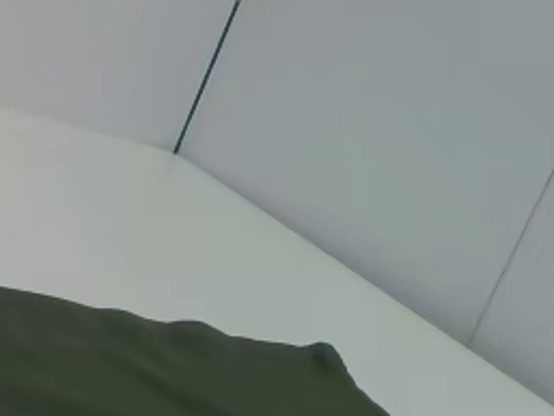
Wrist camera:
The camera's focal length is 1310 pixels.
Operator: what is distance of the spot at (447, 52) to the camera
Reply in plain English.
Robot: The scene depth at the spot at (447, 52) is 44.7 inches.
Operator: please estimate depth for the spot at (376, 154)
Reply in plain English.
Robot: The image puts the spot at (376, 154) at a depth of 46.0 inches.
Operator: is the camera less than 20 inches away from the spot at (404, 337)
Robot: no
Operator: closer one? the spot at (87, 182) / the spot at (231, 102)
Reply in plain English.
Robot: Of the spot at (87, 182) and the spot at (231, 102), the lower depth value goes to the spot at (87, 182).
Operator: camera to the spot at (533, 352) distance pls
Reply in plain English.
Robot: The spot at (533, 352) is at a depth of 41.5 inches.
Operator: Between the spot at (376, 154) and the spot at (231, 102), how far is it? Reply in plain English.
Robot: The Euclidean distance from the spot at (231, 102) to the spot at (376, 154) measures 6.8 inches.
